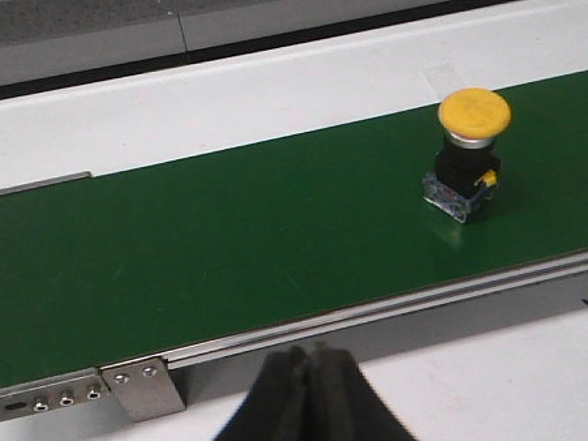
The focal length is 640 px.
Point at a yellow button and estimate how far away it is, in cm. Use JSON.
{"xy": [472, 112], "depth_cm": 35.0}
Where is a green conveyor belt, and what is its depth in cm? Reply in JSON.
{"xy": [104, 269], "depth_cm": 39.1}
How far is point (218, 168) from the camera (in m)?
0.438
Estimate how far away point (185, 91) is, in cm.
60.0
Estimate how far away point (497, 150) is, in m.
0.428
